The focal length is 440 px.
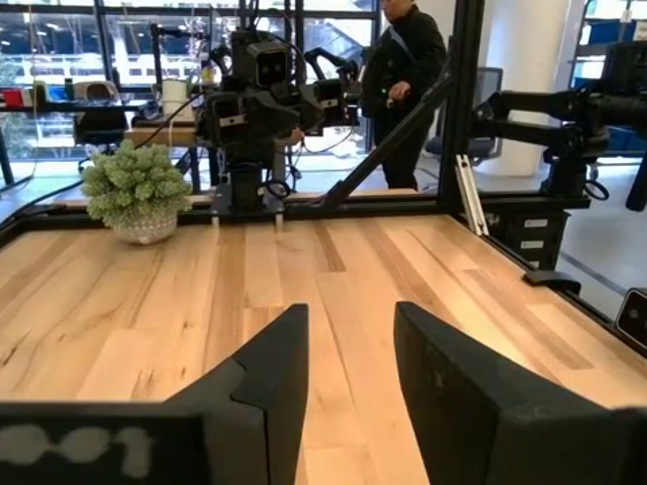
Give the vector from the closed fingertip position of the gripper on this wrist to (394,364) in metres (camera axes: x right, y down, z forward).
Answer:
(0.055, 0.089, 0.280)

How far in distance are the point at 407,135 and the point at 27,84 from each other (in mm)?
4355

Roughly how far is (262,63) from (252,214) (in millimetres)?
258

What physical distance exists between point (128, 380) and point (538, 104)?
927 mm

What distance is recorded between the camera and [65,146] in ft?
13.957

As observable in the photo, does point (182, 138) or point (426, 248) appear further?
point (182, 138)

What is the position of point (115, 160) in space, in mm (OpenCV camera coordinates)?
(-282, -111, 585)

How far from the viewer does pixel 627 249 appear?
3066 mm

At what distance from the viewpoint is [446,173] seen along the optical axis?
0.784 metres

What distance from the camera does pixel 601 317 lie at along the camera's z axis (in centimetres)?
46.3

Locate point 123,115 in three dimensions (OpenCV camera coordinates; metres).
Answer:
(-1.682, -1.070, 3.628)

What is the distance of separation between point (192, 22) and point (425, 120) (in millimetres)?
3640

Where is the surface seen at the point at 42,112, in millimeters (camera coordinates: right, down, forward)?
(-2390, -1107, 3646)

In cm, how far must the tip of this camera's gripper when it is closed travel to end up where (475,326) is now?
37.6

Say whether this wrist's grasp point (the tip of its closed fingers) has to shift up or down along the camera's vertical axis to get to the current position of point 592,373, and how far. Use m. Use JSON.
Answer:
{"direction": "down", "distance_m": 0.094}

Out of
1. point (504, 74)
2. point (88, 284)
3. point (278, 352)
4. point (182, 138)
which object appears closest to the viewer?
point (278, 352)

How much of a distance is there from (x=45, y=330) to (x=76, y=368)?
87mm

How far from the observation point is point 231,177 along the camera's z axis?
0.727 meters

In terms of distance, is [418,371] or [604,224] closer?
[418,371]

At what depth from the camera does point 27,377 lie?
0.360m

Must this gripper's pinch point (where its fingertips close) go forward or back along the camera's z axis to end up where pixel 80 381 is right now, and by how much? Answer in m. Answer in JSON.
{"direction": "forward", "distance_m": 0.249}

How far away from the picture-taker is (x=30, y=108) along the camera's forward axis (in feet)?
11.937

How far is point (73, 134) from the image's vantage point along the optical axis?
3544 mm

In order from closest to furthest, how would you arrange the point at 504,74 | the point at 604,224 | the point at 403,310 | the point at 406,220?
1. the point at 403,310
2. the point at 406,220
3. the point at 604,224
4. the point at 504,74

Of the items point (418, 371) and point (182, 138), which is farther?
point (182, 138)

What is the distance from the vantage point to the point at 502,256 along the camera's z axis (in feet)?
2.034

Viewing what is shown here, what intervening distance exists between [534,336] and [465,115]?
0.431m
